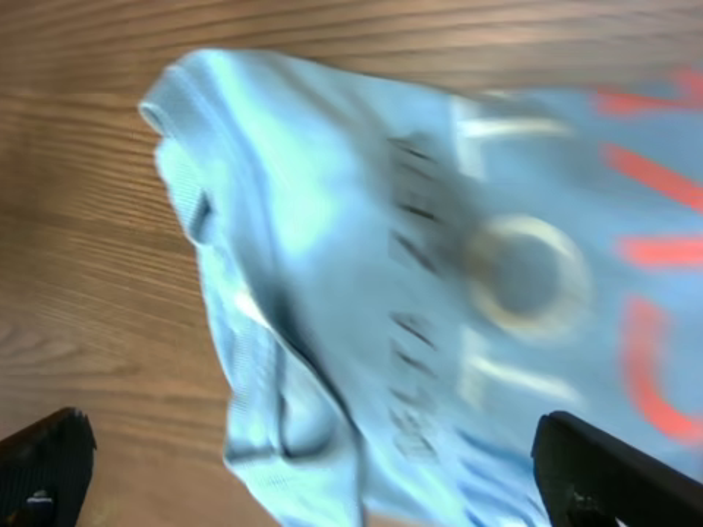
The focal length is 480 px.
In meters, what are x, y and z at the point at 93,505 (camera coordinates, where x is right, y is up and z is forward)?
(-0.198, -0.186, 0.347)

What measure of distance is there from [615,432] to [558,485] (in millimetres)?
145

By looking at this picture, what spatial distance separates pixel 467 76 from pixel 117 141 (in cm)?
18.6

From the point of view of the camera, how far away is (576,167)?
0.190 m

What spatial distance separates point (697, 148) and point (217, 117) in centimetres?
18.8

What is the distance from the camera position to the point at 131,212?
0.865 ft

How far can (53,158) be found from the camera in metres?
0.271

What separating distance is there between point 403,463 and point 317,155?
15.3 centimetres

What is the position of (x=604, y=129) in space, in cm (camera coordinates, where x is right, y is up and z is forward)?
(9.4, 5.0, 18.4)

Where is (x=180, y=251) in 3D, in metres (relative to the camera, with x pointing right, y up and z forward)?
(-0.096, 0.007, 0.260)

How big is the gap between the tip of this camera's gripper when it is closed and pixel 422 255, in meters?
0.129

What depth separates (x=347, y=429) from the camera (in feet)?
0.775

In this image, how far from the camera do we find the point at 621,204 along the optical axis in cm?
18.8

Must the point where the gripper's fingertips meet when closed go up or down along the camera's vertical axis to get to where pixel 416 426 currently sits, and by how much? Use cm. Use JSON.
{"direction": "down", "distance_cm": 4.3}

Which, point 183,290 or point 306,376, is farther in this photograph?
point 183,290

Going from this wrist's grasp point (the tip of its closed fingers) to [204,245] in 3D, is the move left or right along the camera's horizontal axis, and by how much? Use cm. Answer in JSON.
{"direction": "left", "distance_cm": 6.7}

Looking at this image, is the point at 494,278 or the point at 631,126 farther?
the point at 494,278

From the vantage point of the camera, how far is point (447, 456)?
0.226 m

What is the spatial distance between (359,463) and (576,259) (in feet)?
0.463

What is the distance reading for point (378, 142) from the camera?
0.205 metres

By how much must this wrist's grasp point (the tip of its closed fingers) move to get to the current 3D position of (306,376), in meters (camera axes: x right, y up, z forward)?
(-0.014, -0.022, 0.140)

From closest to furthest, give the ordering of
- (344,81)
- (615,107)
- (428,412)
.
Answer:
1. (615,107)
2. (344,81)
3. (428,412)

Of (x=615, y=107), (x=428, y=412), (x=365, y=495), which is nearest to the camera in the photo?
(x=615, y=107)

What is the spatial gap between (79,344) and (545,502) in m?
0.306

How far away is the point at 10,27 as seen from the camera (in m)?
0.255

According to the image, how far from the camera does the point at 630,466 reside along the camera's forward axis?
7.2 centimetres

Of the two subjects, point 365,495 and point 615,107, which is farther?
point 365,495
